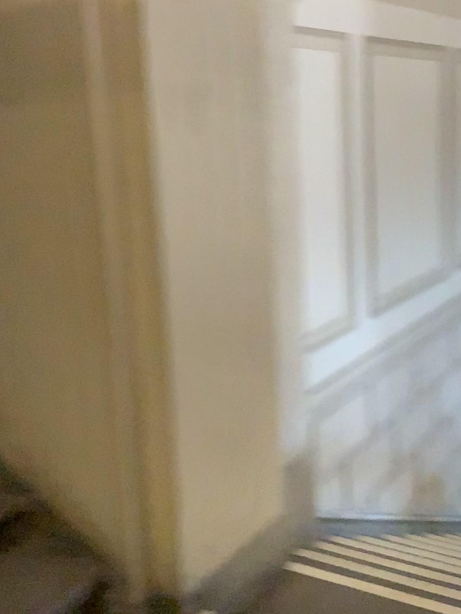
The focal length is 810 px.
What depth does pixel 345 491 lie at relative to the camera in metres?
4.22

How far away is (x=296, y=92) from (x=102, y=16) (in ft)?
4.14

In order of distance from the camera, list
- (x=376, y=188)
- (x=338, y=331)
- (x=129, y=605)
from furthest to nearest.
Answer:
(x=376, y=188)
(x=338, y=331)
(x=129, y=605)

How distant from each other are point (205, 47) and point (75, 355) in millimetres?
906

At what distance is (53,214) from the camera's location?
2.17 metres

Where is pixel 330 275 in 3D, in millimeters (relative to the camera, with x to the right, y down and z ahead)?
(475, -151, 3840)

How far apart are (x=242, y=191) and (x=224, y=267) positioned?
243 mm

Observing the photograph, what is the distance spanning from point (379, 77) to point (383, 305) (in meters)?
1.23

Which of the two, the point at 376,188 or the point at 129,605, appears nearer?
the point at 129,605

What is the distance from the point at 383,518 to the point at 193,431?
2747mm

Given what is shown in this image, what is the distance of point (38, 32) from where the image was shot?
2070 millimetres

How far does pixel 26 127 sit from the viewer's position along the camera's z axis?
2.17 m

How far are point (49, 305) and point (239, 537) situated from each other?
0.93m

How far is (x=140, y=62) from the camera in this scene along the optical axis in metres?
2.04

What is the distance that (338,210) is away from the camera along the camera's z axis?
386 centimetres

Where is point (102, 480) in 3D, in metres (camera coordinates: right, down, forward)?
(-0.35, 0.48, 2.28)

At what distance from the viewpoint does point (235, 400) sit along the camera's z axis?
8.09 feet

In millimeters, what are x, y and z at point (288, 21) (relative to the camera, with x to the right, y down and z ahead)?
(214, -1054, 2947)

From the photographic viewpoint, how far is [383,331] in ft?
14.7

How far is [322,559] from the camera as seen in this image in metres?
3.00

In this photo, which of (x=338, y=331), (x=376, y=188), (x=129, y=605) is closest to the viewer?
(x=129, y=605)
